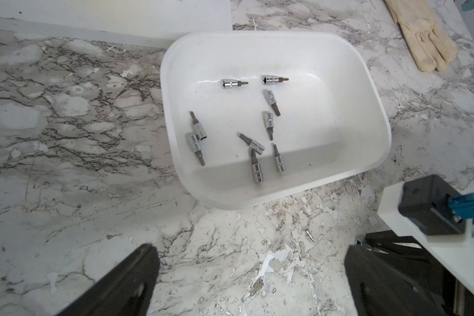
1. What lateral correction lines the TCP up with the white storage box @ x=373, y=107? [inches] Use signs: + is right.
6.0
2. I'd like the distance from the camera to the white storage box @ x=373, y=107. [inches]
9.8
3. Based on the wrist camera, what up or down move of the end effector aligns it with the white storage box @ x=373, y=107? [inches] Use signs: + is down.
-0.4
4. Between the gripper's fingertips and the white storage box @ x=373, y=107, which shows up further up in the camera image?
the white storage box @ x=373, y=107
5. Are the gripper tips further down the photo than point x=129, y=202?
yes
